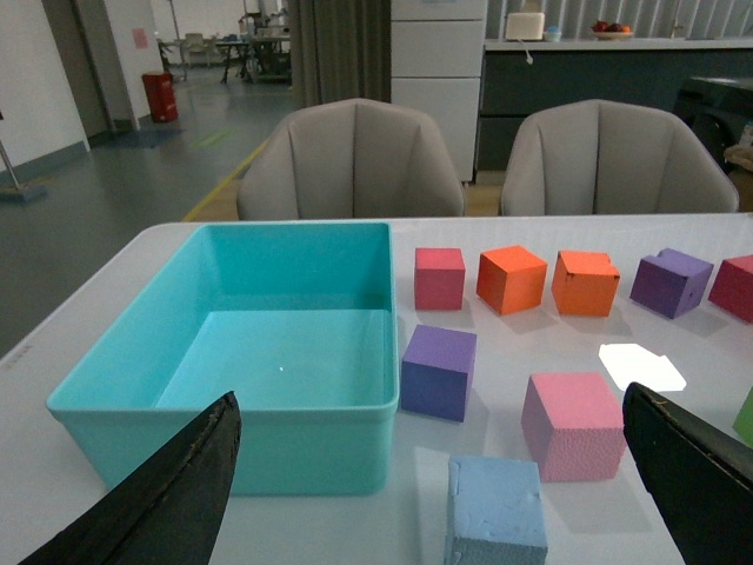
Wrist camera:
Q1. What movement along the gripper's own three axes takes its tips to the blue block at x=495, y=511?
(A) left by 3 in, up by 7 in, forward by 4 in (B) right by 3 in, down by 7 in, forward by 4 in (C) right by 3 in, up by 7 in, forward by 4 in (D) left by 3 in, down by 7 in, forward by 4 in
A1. B

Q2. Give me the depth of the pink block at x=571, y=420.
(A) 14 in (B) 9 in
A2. A

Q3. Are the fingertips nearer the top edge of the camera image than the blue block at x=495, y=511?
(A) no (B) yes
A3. B

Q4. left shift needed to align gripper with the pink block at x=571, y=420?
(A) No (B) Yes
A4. A

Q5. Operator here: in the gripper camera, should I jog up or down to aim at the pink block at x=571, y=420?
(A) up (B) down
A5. B

